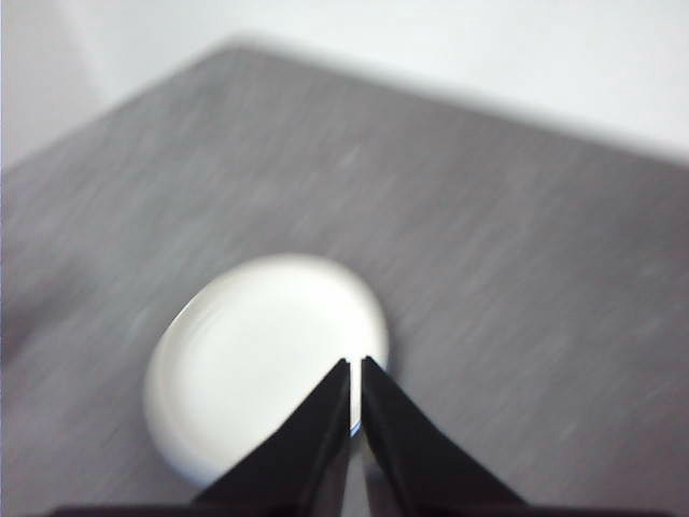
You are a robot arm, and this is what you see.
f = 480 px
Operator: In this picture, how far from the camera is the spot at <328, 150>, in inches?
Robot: Maybe 27.5 in.
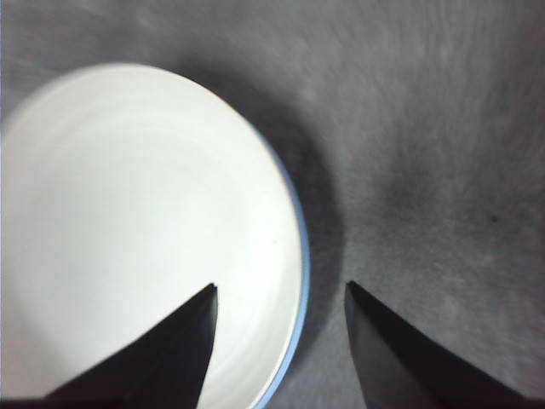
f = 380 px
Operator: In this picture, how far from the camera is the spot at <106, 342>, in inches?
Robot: Maybe 9.0 in.
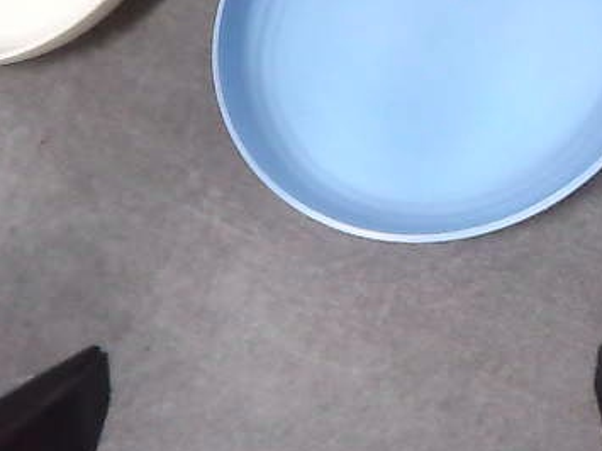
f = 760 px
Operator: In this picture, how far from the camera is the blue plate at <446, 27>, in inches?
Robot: Maybe 13.5 in.
